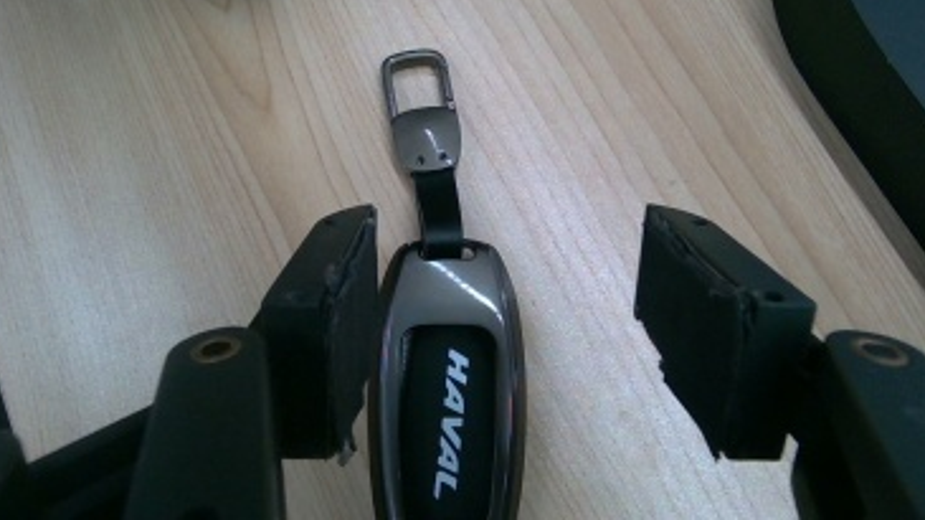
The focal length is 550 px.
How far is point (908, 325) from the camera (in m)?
0.167
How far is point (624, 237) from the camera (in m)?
0.171
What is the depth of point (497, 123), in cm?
17.8
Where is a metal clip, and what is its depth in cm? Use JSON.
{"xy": [424, 125], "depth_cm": 16.7}
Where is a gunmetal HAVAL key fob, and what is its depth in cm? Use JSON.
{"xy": [447, 414], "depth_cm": 14.7}
